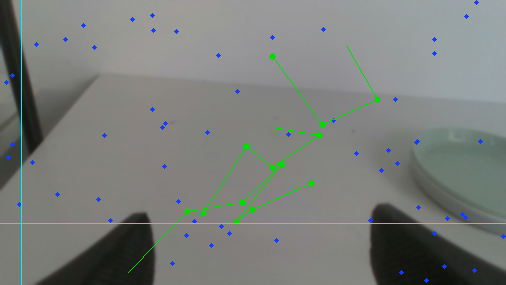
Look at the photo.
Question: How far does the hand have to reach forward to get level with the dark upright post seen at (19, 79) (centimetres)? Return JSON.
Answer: {"result_cm": 32.4}

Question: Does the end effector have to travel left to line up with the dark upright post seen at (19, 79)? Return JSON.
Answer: {"result": true}

